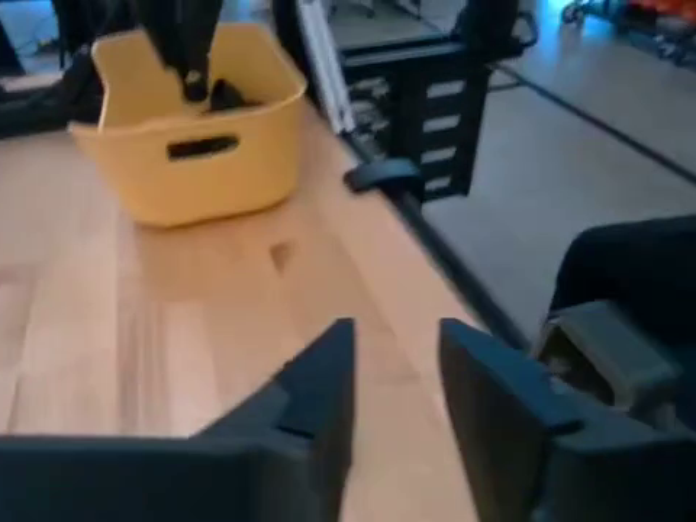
Between pixel (315, 152) and the yellow basket near (190, 138), the object deeper in the scene is pixel (315, 152).
In the real scene, pixel (26, 273) and pixel (183, 384) are separated by 14.8 centimeters, point to point.
Checking pixel (550, 119) against pixel (524, 166), the farther from the camera turns out to be pixel (550, 119).
The camera sees pixel (26, 273) at a depth of 29.5 centimeters.
distance from pixel (524, 166) to the yellow basket near (190, 138) is roughly 185.3 centimeters
